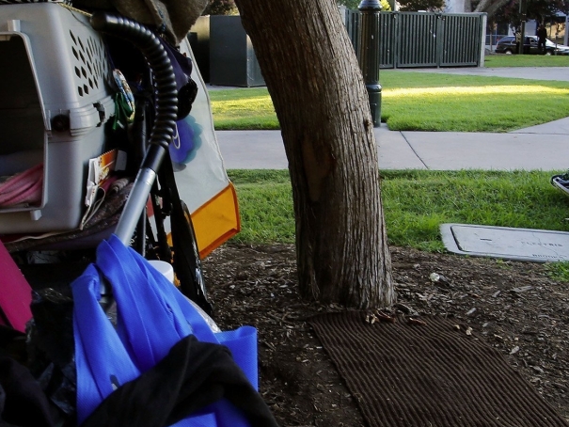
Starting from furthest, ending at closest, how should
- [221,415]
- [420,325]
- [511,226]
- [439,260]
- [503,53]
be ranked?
[503,53] → [511,226] → [439,260] → [420,325] → [221,415]

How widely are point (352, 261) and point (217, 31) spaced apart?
1148 cm

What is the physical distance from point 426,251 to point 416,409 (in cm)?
186

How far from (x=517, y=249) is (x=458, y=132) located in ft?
14.7

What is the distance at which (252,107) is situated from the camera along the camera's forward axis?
423 inches

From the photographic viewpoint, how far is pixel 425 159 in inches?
288

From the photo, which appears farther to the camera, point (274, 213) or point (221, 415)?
point (274, 213)

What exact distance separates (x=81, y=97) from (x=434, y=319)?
6.19 feet

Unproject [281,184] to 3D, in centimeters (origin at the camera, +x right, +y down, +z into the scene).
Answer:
(-3, -22, 626)

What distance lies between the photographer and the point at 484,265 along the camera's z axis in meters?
4.34

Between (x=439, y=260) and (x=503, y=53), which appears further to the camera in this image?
(x=503, y=53)

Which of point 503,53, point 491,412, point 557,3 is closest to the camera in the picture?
point 491,412

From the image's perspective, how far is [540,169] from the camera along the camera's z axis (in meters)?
6.89

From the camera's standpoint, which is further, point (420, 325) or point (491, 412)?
point (420, 325)

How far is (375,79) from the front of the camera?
26.0ft

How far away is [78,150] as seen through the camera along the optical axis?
2.81 m

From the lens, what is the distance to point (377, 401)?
112 inches

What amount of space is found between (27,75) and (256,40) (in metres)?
1.50

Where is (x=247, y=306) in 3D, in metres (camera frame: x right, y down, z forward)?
(-0.18, 0.45, 3.66)

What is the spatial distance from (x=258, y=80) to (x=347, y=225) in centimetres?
1154

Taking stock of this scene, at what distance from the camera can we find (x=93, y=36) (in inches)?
123

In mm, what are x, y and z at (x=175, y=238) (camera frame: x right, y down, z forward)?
(-367, 87, 2561)

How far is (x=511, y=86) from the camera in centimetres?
1614
